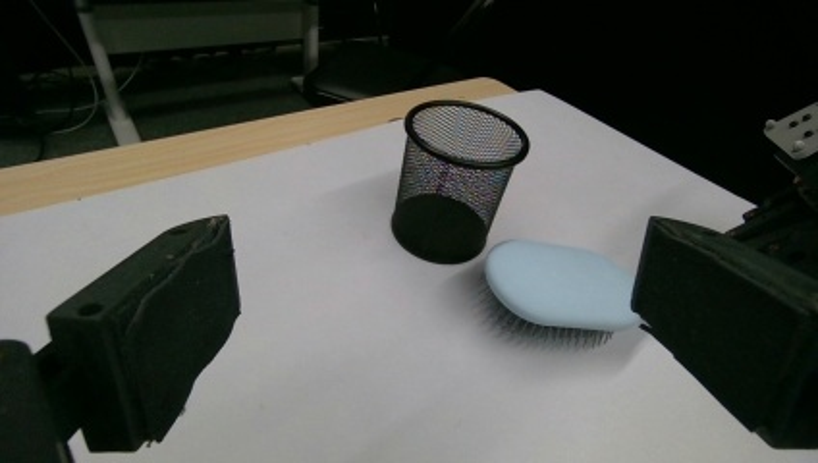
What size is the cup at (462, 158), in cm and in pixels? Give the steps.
Real size ~ 12.8 cm
Endpoints: (448, 262), (471, 102)
Size in the image = sqrt((471 - 448)**2 + (262 - 102)**2) = 162 px
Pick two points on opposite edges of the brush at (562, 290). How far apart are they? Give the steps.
Real size ~ 6.9 cm
Endpoints: (554, 341), (569, 248)
Size in the image = sqrt((569 - 554)**2 + (341 - 248)**2) = 94 px
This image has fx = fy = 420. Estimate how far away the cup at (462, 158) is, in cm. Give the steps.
Distance = focal length * real size / size in the image = 420 * 12.8 / 162 = 33.2 cm
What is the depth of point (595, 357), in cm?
29.2
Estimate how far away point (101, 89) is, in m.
1.600
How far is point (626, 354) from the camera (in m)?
0.299
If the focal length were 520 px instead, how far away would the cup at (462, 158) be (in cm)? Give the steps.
Distance = focal length * real size / size in the image = 520 * 12.8 / 162 = 41.1 cm
